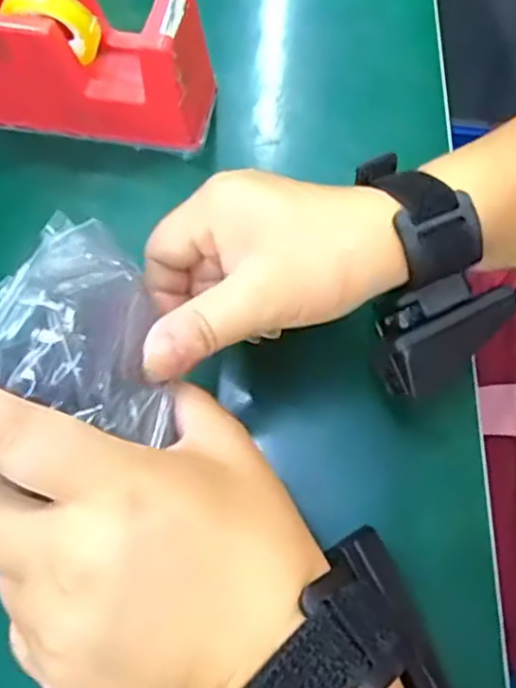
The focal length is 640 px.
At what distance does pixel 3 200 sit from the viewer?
384 millimetres

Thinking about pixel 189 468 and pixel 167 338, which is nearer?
pixel 189 468

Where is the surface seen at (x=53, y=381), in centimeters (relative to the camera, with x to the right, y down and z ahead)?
(-6.0, 1.0, 20.3)

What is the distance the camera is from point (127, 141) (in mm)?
361

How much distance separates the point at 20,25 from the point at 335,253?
7.65 inches

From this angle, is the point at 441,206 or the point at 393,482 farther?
the point at 393,482

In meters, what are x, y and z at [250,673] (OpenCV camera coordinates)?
(-0.001, 0.091, 0.195)

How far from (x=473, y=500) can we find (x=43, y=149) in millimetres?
299

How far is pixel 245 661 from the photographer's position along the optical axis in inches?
7.66

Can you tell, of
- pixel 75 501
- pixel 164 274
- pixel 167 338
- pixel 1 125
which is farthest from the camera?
pixel 1 125

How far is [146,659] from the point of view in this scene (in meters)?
0.191

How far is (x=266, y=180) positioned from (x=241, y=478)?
4.48 inches

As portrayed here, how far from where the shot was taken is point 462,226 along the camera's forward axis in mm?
241

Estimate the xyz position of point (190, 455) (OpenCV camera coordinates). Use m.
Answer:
(-0.020, 0.033, 0.209)

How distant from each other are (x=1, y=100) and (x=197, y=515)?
27.1cm

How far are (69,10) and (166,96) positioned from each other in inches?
2.30

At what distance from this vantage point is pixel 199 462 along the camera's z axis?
208 millimetres

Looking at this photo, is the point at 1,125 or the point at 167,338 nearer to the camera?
the point at 167,338

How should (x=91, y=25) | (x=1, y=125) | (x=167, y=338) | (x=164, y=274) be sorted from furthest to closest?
(x=1, y=125) → (x=91, y=25) → (x=164, y=274) → (x=167, y=338)

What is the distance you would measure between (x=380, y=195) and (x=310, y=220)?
35 mm

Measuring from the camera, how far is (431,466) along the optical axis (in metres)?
0.318

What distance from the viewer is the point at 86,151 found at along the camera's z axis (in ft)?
1.206

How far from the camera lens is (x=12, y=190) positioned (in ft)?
1.251
